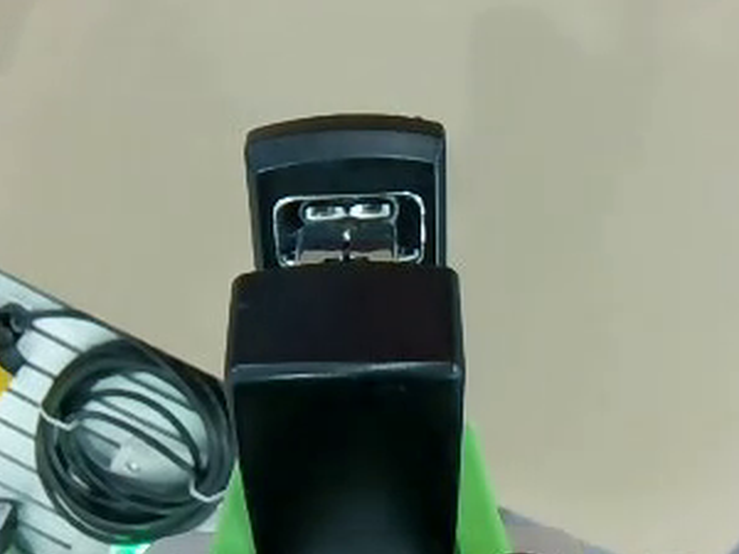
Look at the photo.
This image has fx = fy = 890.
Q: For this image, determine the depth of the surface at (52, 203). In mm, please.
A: roughly 419 mm
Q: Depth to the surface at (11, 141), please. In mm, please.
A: roughly 407 mm
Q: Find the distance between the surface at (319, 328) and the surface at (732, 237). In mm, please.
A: roughly 369 mm
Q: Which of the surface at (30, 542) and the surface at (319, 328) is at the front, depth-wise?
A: the surface at (319, 328)
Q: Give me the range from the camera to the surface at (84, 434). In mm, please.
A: roughly 619 mm
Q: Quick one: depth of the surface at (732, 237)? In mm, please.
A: roughly 416 mm
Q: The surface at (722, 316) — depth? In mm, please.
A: roughly 435 mm
